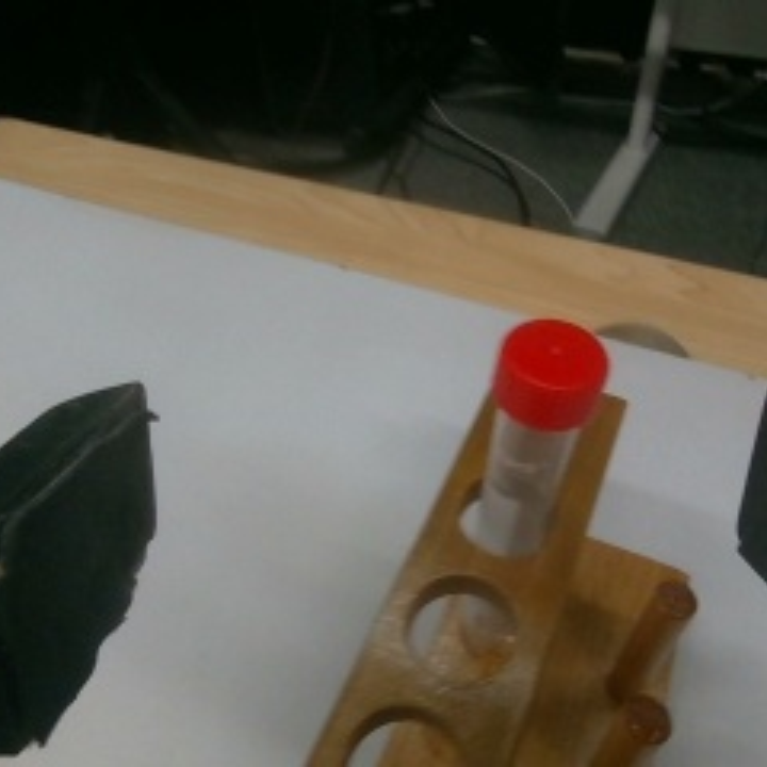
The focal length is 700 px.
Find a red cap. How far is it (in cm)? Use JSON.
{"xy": [554, 356], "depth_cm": 12.9}
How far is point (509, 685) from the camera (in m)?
0.133
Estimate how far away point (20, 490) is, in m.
0.063
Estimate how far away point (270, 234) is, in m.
0.429
